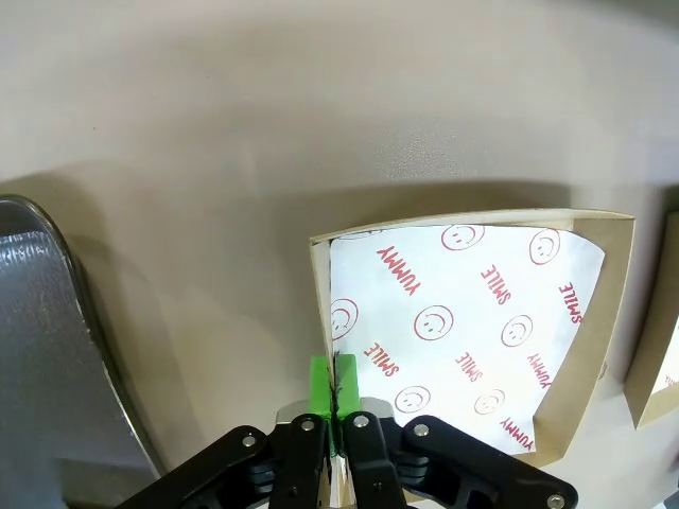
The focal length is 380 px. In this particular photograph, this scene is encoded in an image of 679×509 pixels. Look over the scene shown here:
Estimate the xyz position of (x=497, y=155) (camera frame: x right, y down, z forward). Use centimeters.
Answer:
(6.2, -4.1, 13.9)

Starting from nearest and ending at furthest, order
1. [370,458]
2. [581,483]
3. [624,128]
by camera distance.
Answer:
[370,458]
[624,128]
[581,483]

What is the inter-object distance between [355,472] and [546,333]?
137 millimetres

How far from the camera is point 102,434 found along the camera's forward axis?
168mm

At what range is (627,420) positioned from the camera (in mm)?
215

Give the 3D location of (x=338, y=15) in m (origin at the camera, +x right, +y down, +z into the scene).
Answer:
(0.000, -0.086, 0.117)

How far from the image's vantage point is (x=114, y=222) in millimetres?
135

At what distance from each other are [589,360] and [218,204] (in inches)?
7.08

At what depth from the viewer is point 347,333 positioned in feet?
0.518

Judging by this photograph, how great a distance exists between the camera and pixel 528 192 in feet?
0.477

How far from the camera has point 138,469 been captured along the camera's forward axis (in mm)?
179

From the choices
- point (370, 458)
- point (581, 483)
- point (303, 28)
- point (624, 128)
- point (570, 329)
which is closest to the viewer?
point (370, 458)

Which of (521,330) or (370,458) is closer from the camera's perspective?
(370,458)

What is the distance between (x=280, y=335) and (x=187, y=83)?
0.106 meters

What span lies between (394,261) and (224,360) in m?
0.085

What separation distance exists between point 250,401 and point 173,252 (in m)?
0.078

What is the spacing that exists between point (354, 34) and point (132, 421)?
19.9cm

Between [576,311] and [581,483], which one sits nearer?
[576,311]

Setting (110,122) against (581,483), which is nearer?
(110,122)

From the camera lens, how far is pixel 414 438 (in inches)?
3.59

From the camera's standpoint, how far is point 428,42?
12.2cm

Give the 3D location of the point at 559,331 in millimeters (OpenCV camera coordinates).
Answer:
(110, 36, 168)

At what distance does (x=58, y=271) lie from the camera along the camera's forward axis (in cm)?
13.7
